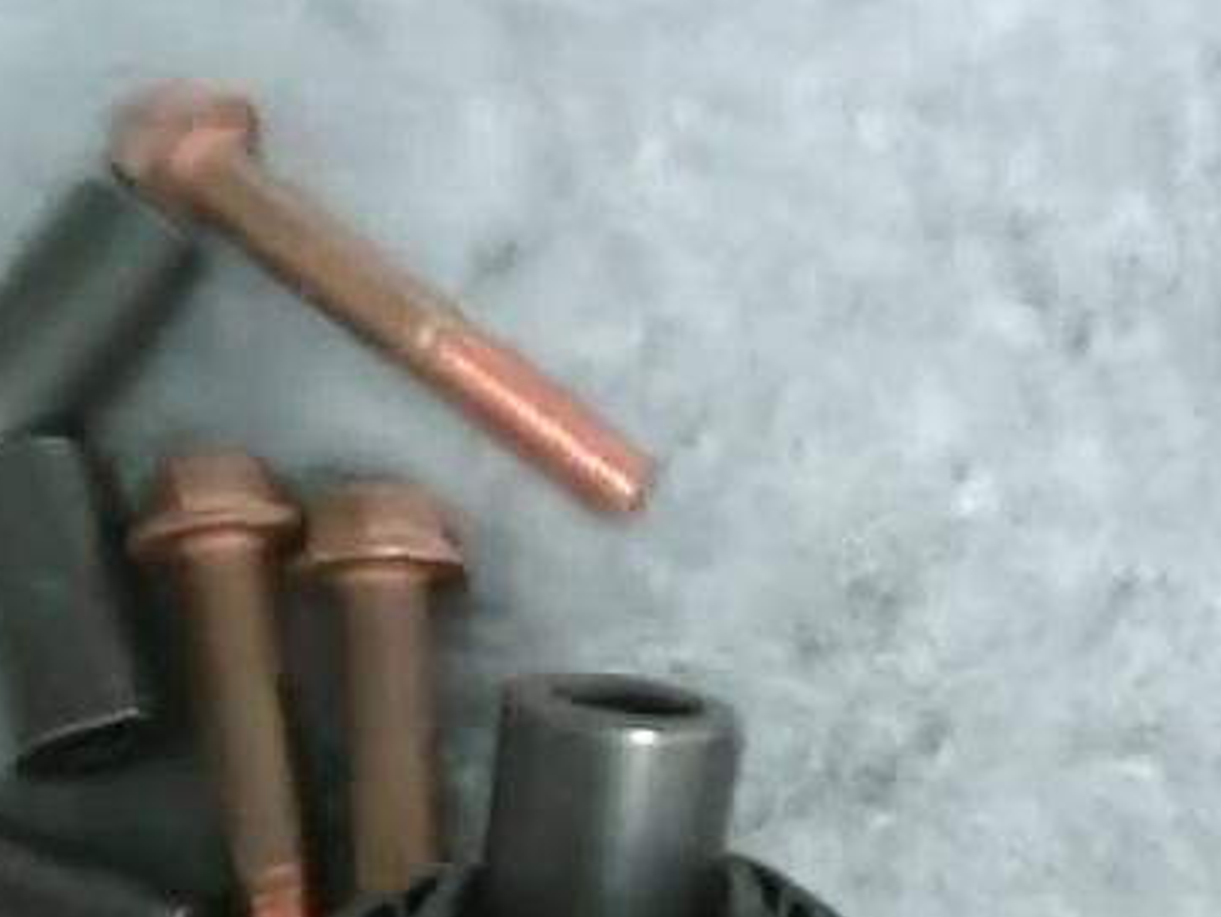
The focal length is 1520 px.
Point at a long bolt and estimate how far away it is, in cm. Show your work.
Position in the image: (187, 137)
Edge pixels: (136, 98), (630, 509)
Size in the image = sqrt((630 - 136)**2 + (509 - 98)**2) = 643 px
Real size ~ 7.5 cm
Distance from the camera = focal length * real size / size in the image = 1520 * 7.5 / 643 = 17.7 cm
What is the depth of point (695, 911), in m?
0.119
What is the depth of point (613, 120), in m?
0.188
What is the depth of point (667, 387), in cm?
17.7
